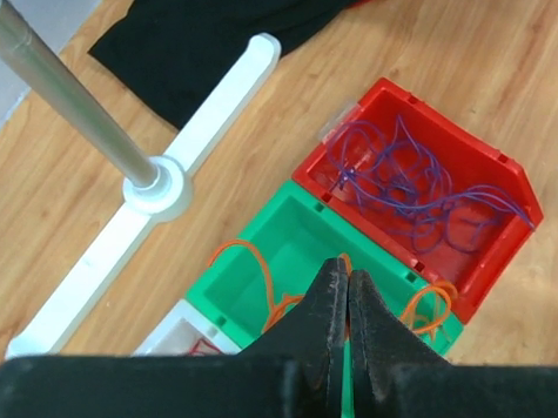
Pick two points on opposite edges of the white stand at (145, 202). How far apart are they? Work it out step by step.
Actual size ~ 4.7 cm
Edge pixels: (125, 184), (165, 220)
Size in pixels = sqrt((165 - 125)**2 + (220 - 184)**2) = 54 px
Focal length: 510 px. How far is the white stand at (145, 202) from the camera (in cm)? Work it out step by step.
Depth = focal length * actual size / size in pixels = 510 * 4.7 / 54 = 44.4 cm
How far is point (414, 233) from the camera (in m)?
0.462
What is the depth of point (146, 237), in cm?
46.7
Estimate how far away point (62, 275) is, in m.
0.461
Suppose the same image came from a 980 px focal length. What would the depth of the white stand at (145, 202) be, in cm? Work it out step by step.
Depth = focal length * actual size / size in pixels = 980 * 4.7 / 54 = 85.3 cm
